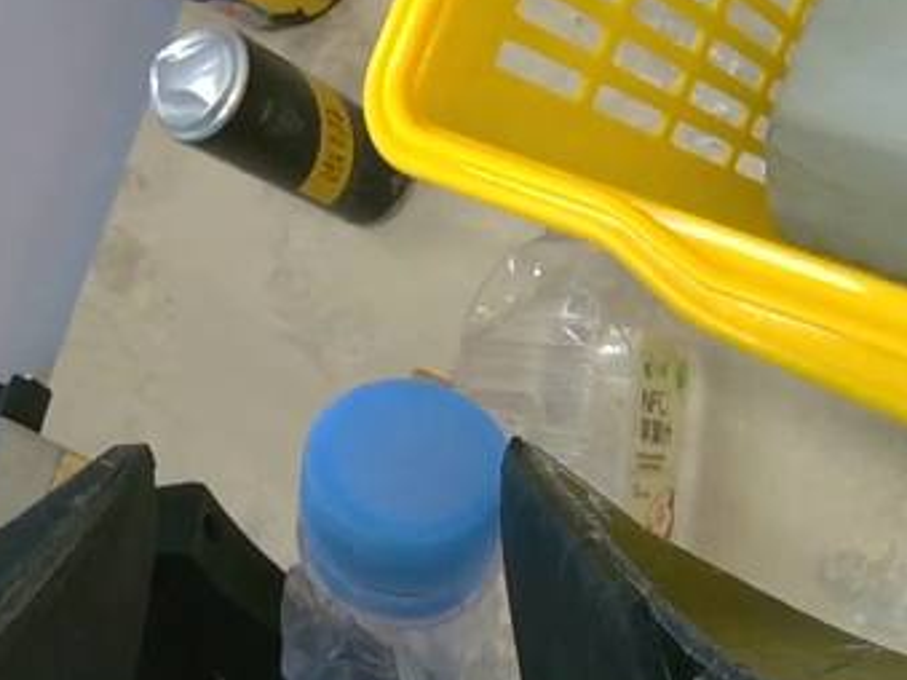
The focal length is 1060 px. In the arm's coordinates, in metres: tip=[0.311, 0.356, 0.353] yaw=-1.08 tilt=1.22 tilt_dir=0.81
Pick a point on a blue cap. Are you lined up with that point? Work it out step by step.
Blue cap: pixel (402, 456)
Going straight down, the gripper lands at: (365, 472)
Offset right in the image ≈ 0.004 m
Offset up in the image ≈ 0.003 m
Image right, in the arm's axes = (cos(yaw), sin(yaw)) = (cos(-1.08), sin(-1.08)) = (0.471, -0.882)
Image up, in the arm's axes = (-sin(yaw), cos(yaw)) = (0.882, 0.471)
Move = offset right × image right + offset up × image up = 0.004 × (0.471, -0.882) + 0.003 × (0.882, 0.471) = (0.005, -0.002) m
New position = tip + move = (0.311, 0.356) + (0.005, -0.002) = (0.316, 0.354) m
Length of the move = √(0.005² + (-0.002)²) = 0.005 m
Lined up (within 0.02 m)? 0.005 < 0.02, so yes
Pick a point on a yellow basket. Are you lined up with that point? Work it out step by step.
Yellow basket: pixel (592, 22)
Going straight down, the gripper lands at: (365, 472)
Offset right in the image ≈ -0.024 m (measured parallel to the ground, though from here the point appears right of the landing spot)
Offset up in the image ≈ 0.144 m
Image right, in the arm's axes = (cos(yaw), sin(yaw)) = (cos(-1.08), sin(-1.08)) = (0.471, -0.882)
Image up, in the arm's axes = (-sin(yaw), cos(yaw)) = (0.882, 0.471)
Move = offset right × image right + offset up × image up = -0.024 × (0.471, -0.882) + 0.144 × (0.882, 0.471) = (0.116, 0.089) m
New position = tip + move = (0.311, 0.356) + (0.116, 0.089) = (0.427, 0.445) m
Length of the move = √(0.116² + 0.089²) = 0.146 m
Lined up (within 0.02 m)? 0.146 ≥ 0.02, so no
